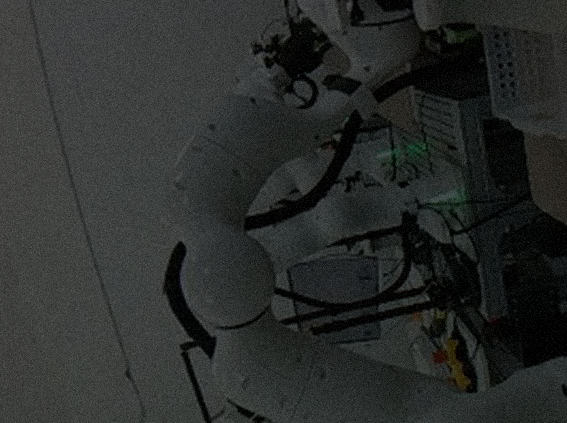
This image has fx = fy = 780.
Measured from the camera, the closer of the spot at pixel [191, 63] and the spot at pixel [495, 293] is the spot at pixel [495, 293].
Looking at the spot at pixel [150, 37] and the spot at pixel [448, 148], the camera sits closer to the spot at pixel [448, 148].
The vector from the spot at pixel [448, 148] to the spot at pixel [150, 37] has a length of 2.9 m.
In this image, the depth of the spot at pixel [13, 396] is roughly 4.8 m.
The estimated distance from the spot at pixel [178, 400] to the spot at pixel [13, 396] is 1.1 m.
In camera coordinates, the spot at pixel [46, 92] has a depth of 4.4 m.
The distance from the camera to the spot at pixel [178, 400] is 5.0 m.
